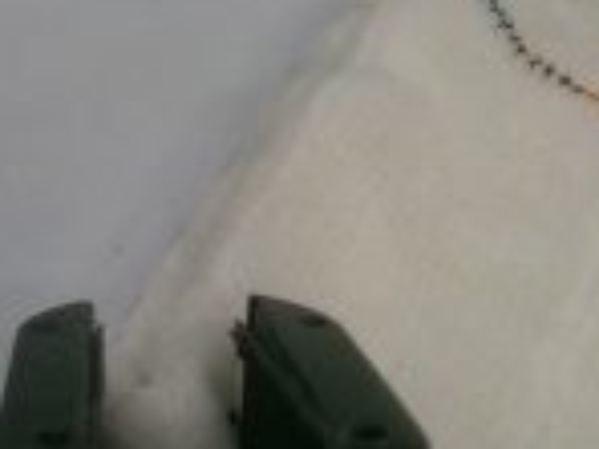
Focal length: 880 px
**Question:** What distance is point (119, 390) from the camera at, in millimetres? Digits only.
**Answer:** 90

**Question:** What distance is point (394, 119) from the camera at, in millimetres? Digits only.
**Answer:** 125

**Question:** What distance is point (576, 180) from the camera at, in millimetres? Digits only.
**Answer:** 137

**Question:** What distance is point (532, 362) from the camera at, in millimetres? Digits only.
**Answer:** 111

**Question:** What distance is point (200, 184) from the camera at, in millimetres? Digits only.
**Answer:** 140

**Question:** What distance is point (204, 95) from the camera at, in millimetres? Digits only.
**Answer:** 150

